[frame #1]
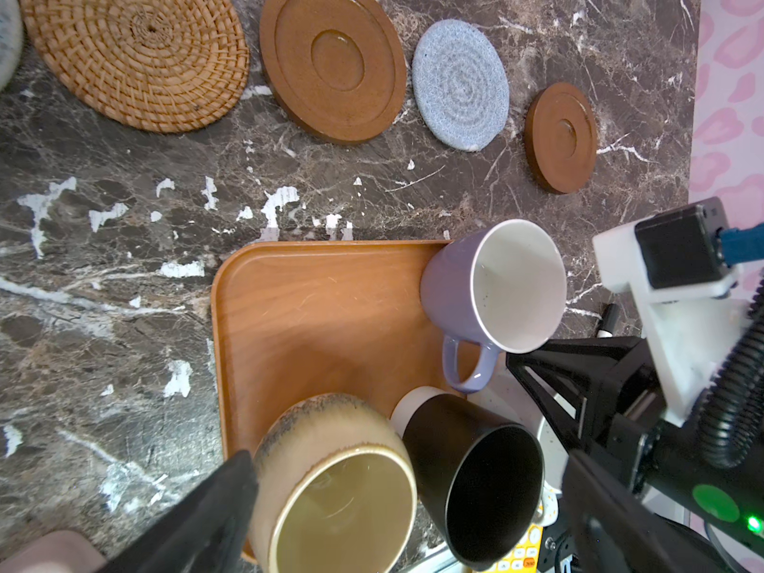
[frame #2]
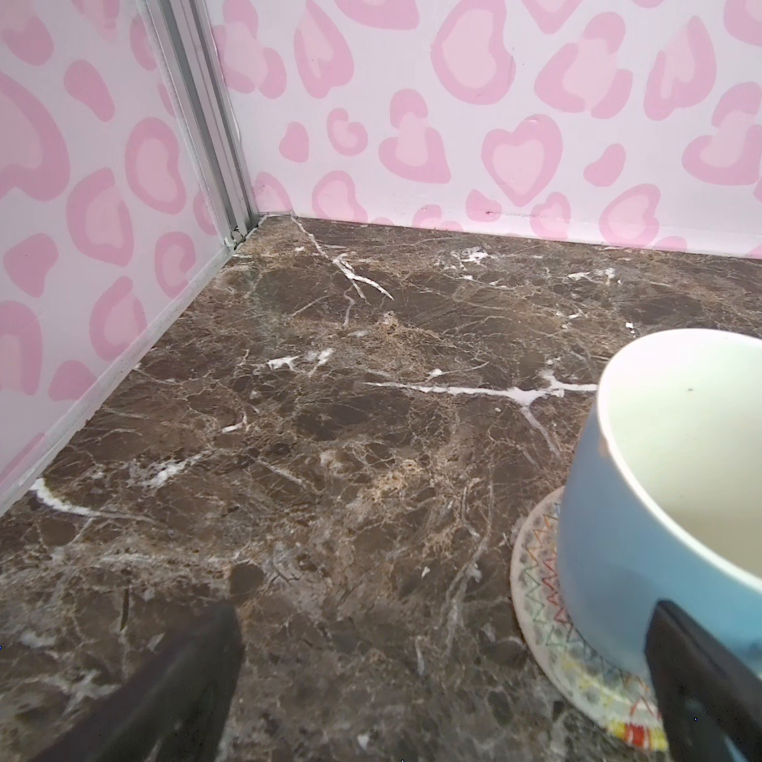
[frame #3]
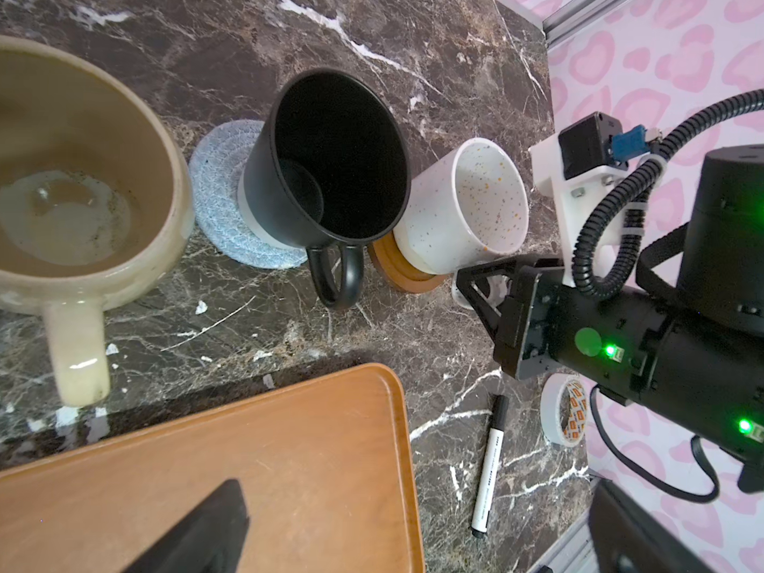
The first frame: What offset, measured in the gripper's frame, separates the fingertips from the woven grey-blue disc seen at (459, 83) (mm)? 53 mm to the right, 111 mm up and 276 mm forward to get there.
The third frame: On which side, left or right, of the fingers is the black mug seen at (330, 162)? Hmm, left.
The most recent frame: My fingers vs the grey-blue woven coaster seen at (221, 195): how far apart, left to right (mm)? Probably 132 mm to the left.
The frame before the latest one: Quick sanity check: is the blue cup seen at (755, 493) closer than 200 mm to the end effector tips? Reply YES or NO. YES.
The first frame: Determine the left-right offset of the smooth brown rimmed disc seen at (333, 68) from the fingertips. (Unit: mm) It comes to 50 mm to the left.
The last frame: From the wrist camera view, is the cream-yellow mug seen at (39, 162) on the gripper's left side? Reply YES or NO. YES.
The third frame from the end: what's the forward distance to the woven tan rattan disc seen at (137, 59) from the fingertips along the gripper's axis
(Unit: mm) 165 mm or so.
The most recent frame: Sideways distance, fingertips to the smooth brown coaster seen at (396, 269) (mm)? 13 mm to the left, roughly.
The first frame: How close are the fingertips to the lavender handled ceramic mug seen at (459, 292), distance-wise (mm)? Roughly 147 mm.
